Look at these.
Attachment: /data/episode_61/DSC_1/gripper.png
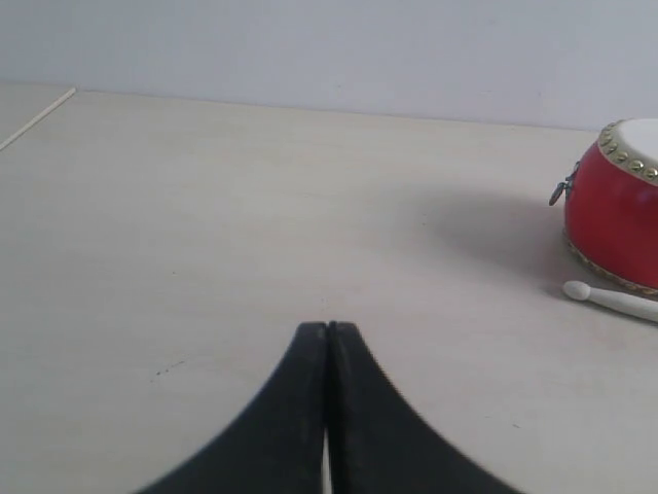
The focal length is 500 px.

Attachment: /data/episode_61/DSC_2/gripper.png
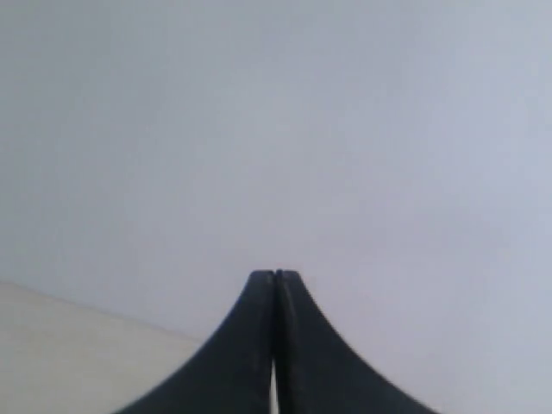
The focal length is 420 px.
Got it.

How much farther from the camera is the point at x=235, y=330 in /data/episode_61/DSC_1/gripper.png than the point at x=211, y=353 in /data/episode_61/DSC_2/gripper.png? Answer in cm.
28
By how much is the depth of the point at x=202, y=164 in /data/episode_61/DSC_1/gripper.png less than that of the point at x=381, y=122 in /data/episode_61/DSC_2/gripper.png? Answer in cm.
13
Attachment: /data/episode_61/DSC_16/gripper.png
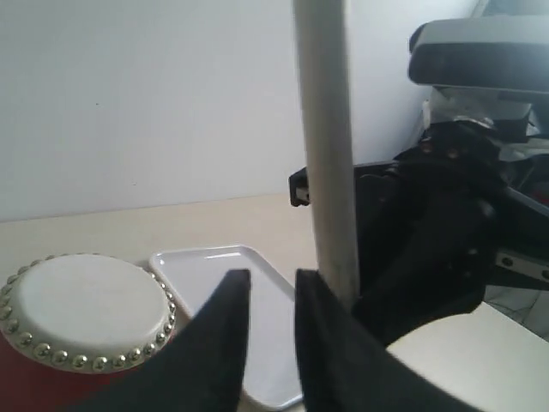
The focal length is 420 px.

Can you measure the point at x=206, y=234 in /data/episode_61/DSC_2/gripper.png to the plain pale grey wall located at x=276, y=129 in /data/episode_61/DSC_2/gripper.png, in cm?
20
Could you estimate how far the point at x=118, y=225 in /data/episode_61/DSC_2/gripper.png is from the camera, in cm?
68
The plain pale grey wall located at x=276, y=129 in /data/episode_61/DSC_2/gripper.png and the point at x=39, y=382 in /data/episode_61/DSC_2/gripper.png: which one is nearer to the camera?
point at x=39, y=382 in /data/episode_61/DSC_2/gripper.png
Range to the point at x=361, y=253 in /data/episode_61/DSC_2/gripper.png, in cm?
71
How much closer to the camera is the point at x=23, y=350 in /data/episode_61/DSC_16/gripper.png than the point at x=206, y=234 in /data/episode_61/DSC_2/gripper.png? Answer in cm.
42
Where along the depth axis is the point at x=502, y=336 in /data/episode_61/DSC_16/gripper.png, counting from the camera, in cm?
78
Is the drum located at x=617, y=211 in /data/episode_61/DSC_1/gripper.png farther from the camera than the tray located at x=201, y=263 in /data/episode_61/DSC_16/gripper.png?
no
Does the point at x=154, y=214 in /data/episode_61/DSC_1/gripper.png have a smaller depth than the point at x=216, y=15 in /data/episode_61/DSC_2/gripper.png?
yes
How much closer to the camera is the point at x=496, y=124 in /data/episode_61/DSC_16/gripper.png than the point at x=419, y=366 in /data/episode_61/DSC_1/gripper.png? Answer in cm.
15
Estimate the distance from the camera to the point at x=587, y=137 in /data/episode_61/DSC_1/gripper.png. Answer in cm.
66
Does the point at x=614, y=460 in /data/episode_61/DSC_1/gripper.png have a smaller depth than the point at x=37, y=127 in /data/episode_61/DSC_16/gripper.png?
yes
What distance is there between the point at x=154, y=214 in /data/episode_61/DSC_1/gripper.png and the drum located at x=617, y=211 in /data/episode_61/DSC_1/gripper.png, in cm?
39
